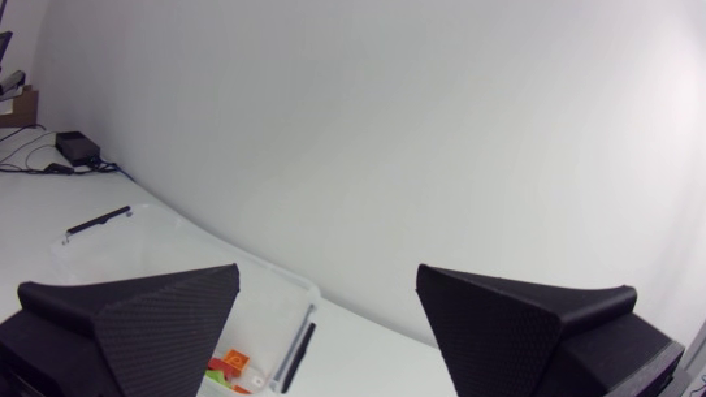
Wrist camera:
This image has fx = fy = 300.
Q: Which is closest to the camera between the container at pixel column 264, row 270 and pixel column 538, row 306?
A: It's pixel column 538, row 306.
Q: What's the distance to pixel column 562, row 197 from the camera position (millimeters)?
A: Depth: 440 mm.
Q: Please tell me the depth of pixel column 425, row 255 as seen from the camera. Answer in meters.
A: Maybe 0.535 m.
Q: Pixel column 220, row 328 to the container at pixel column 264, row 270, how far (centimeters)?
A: 26.7 cm
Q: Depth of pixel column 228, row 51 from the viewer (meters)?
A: Roughly 0.564 m from the viewpoint.
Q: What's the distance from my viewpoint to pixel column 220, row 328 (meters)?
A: Maybe 0.081 m.
